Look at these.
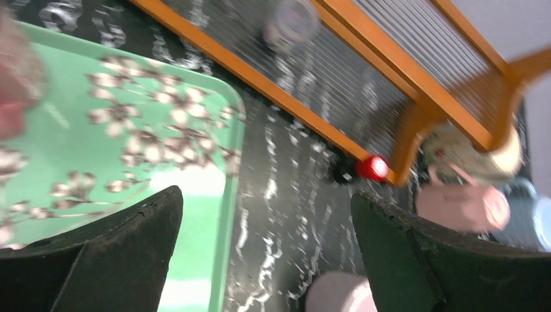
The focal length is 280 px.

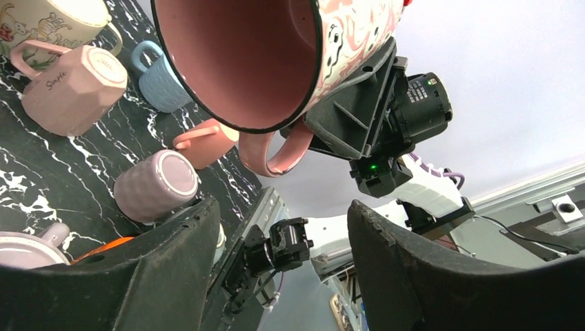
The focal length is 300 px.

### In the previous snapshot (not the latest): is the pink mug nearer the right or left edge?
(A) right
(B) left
(A) right

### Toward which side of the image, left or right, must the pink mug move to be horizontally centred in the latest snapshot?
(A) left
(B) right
(B) right

